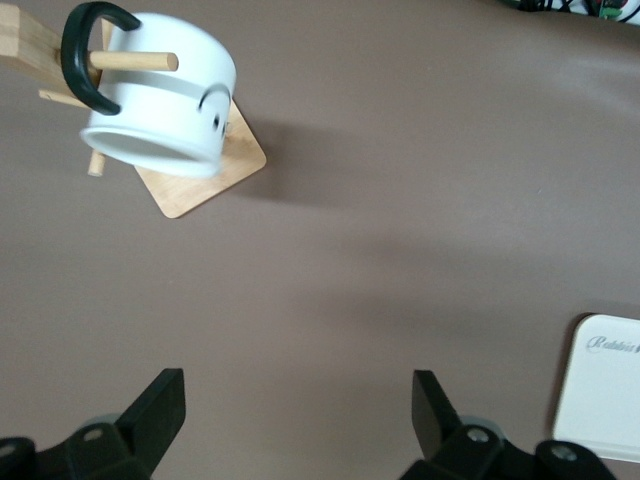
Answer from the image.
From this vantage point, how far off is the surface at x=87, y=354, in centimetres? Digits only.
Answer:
55.1
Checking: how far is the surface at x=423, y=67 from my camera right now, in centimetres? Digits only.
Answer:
53.7
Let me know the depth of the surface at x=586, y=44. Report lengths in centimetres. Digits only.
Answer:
54.4
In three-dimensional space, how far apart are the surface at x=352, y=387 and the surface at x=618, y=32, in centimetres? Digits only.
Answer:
63.4
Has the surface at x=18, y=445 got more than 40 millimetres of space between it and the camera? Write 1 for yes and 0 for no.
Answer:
1
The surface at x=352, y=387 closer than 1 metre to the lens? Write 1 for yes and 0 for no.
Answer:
1
